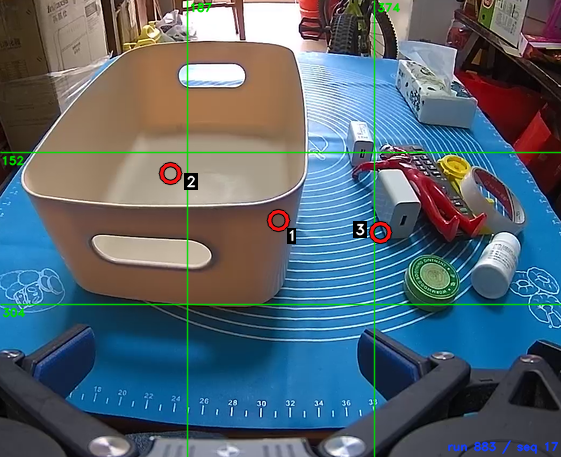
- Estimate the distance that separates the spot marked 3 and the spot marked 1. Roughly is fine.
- That's roughly 0.18 metres.
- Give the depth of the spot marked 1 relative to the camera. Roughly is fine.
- The camera is 0.24 metres from the spot marked 1.
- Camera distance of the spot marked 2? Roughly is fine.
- That's 0.43 metres.
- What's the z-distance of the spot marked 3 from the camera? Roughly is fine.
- Around 0.38 metres.
